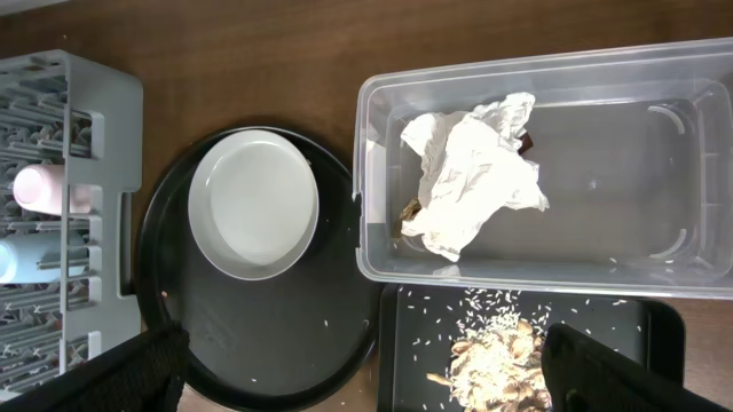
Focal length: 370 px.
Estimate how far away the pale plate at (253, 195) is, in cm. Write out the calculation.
Real size ≈ 18.8 cm
Opposite edges: (253, 131), (253, 279)
Size in the image = 279 − 131 = 148 px
Distance = focal length × real size / size in the image = 370 × 18.8 / 148 = 47.0 cm
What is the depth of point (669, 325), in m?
0.343
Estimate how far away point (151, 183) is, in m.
0.538
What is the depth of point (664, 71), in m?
0.307
